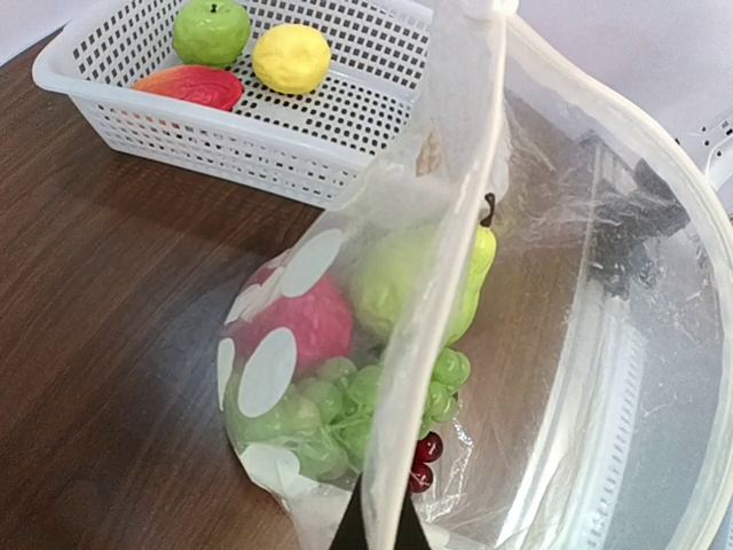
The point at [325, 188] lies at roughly 262 millimetres from the camera.
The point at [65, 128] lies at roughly 256 millimetres from the camera.
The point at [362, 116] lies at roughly 370 millimetres from the camera.
